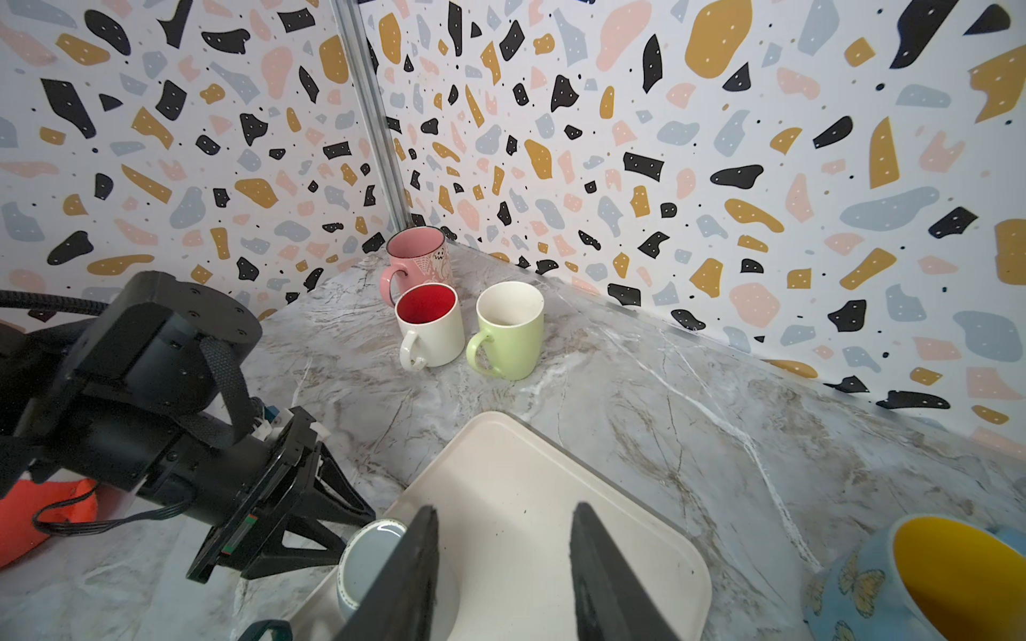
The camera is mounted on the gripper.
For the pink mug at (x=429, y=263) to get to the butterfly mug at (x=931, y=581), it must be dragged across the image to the right.
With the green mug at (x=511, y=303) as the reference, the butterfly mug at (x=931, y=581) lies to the right in the picture.
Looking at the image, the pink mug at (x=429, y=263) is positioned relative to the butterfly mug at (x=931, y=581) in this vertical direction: up.
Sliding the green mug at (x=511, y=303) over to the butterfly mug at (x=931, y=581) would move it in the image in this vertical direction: down.
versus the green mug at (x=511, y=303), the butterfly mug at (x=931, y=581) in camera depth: closer
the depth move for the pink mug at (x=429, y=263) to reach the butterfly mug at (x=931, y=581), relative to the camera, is closer
